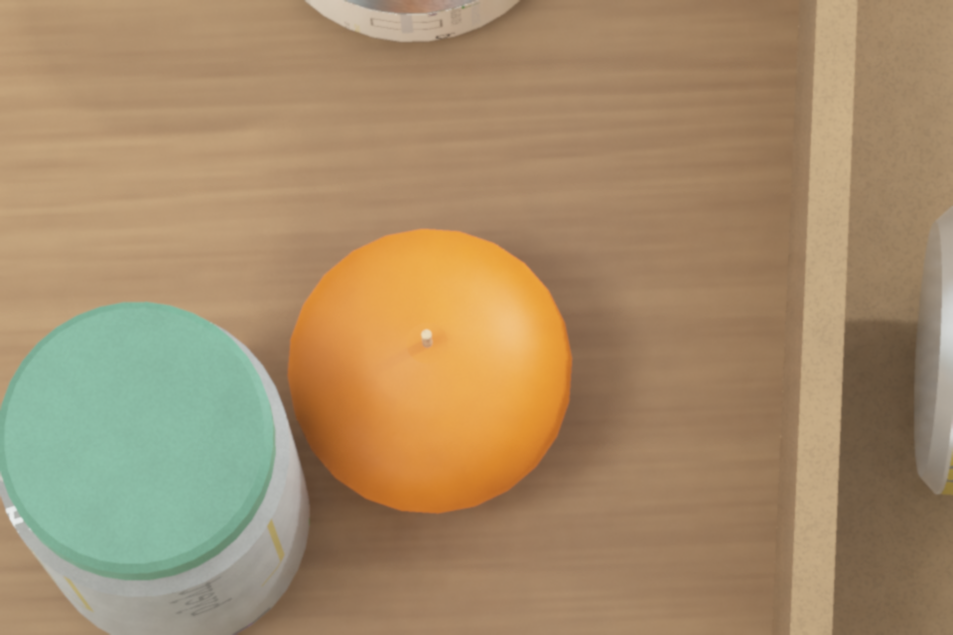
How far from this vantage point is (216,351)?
0.922m

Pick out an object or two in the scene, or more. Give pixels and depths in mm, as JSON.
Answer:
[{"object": "jar", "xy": [154, 472], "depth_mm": 916}]

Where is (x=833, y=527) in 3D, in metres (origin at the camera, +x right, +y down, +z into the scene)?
(0.088, 0.052, 0.957)

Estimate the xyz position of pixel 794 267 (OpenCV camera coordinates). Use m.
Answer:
(0.083, -0.013, 1.018)

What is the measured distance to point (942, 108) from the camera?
1.055m

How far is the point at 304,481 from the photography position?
3.335 feet

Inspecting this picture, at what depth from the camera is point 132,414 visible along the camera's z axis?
0.919m

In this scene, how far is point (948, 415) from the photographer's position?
970 millimetres

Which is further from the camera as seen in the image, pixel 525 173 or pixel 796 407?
pixel 525 173

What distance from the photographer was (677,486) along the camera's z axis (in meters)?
1.036

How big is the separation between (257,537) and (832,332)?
15.3 centimetres

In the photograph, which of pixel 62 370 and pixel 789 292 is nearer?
pixel 62 370

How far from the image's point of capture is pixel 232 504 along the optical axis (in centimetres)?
91.4

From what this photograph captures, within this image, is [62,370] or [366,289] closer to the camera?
[62,370]

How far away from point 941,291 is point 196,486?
197mm

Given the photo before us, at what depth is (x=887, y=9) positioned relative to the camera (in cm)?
106.1

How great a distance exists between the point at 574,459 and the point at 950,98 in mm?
142

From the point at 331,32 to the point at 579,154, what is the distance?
0.249ft
